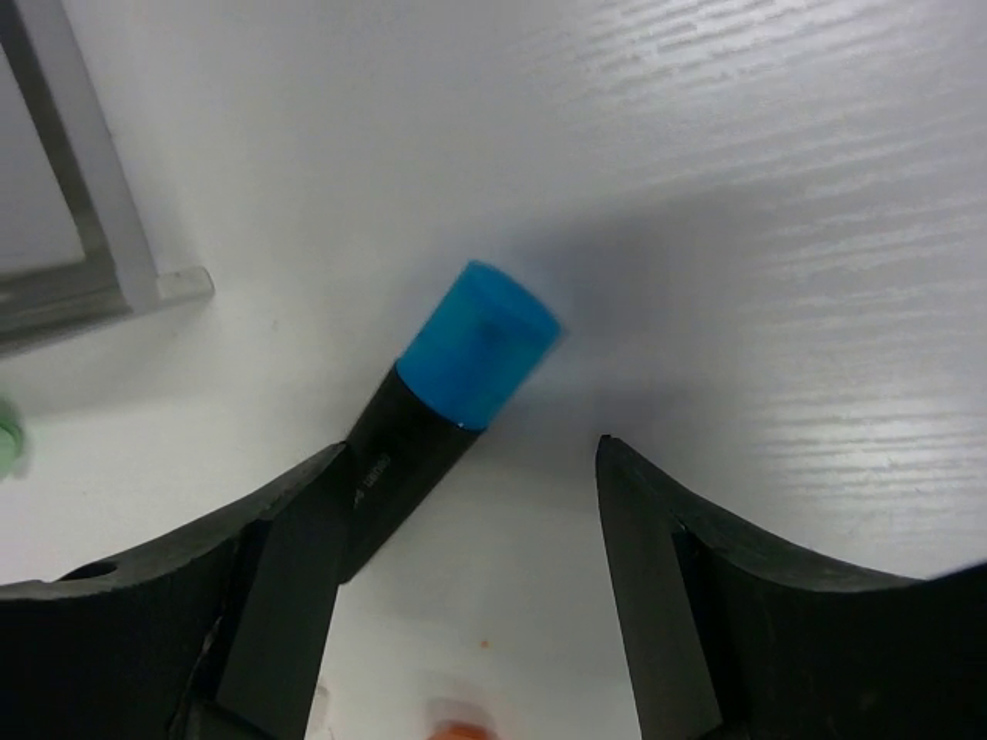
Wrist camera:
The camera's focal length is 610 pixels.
Q: With a tolerance of 2.2 cm, is the gripper pointed at the small blue cap? (Y/N)
A: N.
Q: Question for the scene: gripper goes 2 cm ahead in its facing direction — is the small blue cap still beyond it? (Y/N)
A: N.
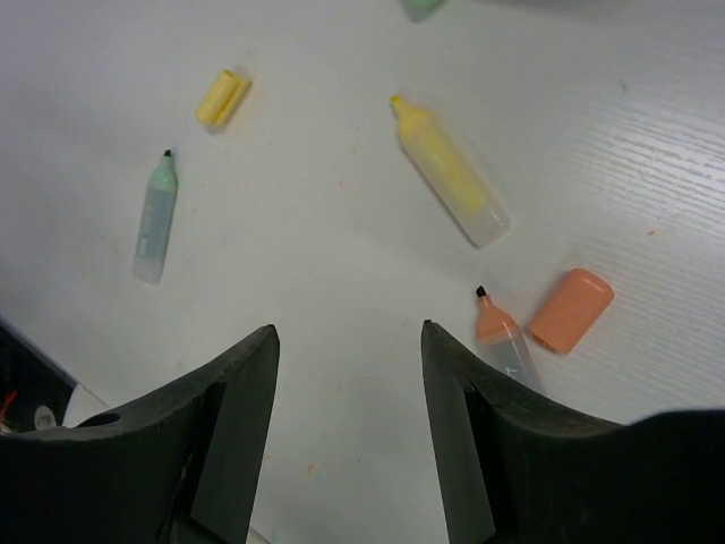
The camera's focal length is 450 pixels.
Q: Question for the scene: gripper goes 16 cm ahead in its facing direction — is the yellow cap seen at x=230, y=87 still beyond it? (Y/N)
A: Y.
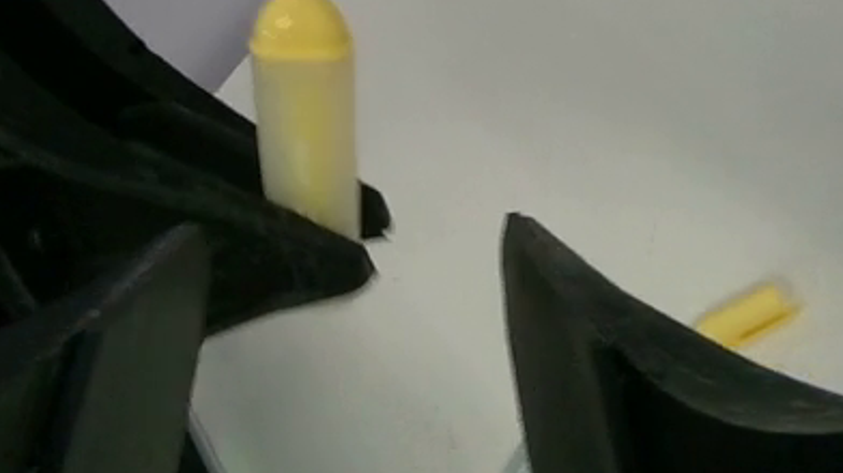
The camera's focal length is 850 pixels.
Q: Question for the scene: gripper goes 3 cm ahead in its facing direction — is the yellow highlighter seen at x=299, y=46 still beyond it? (Y/N)
A: Y.
